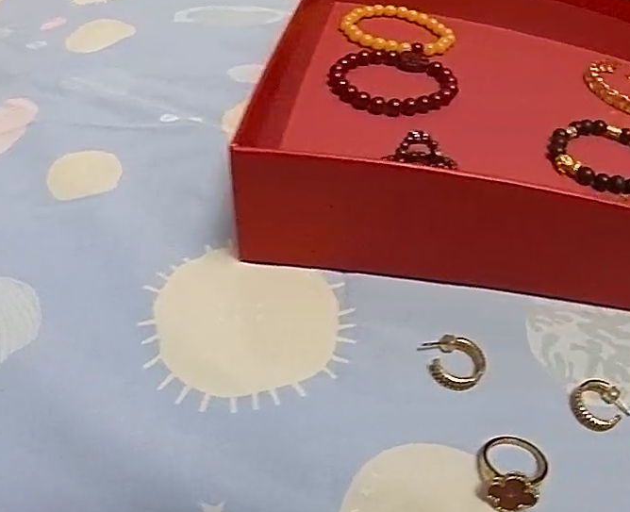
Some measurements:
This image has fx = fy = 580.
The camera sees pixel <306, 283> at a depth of 19.6 centimetres.
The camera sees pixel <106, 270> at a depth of 19.9 centimetres.
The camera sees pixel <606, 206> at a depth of 15.9 centimetres.
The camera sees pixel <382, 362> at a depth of 17.5 centimetres.
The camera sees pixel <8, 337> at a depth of 17.9 centimetres.
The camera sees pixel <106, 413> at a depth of 16.1 centimetres.
